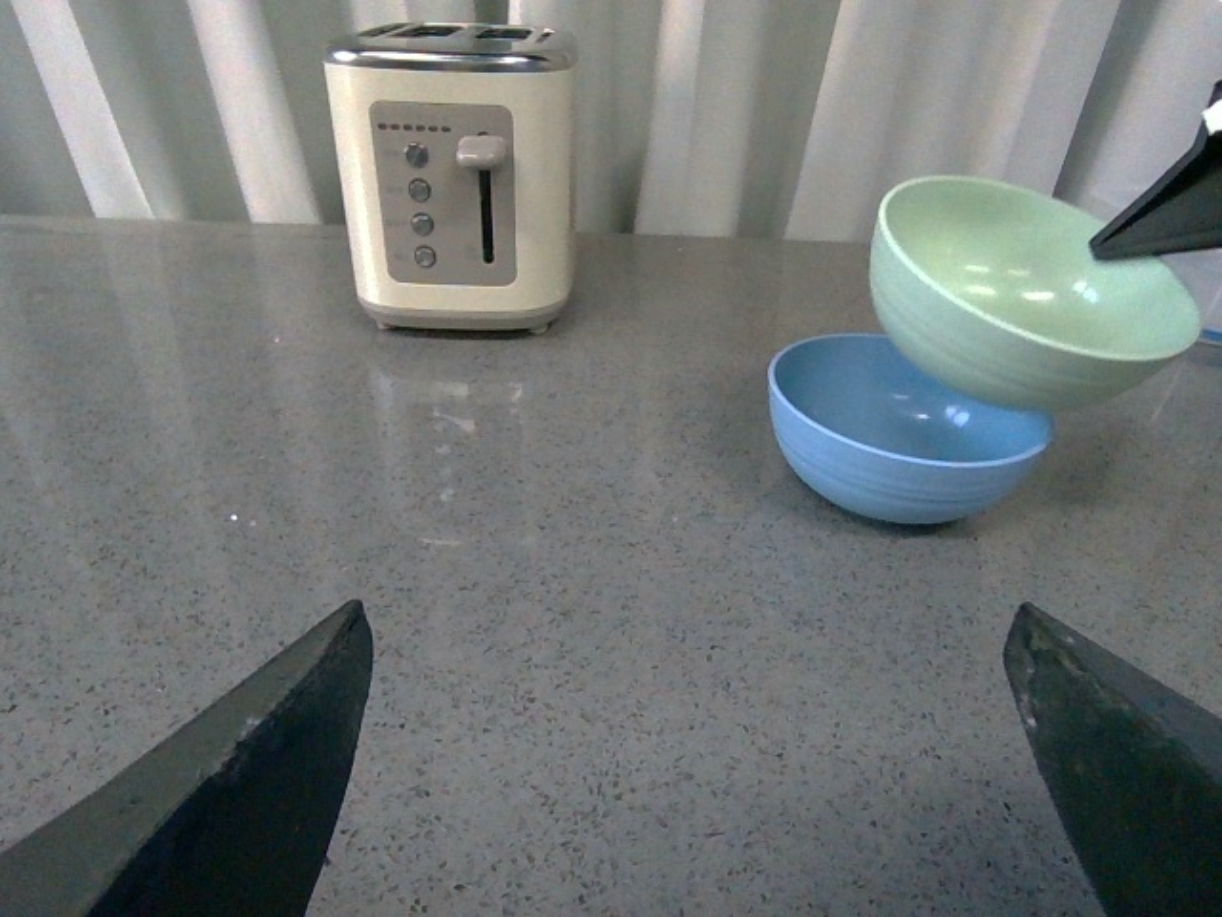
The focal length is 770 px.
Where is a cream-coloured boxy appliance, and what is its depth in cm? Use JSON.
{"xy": [451, 115], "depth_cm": 45.0}
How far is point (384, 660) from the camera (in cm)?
28.7
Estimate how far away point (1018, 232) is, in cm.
39.0
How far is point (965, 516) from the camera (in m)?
0.35
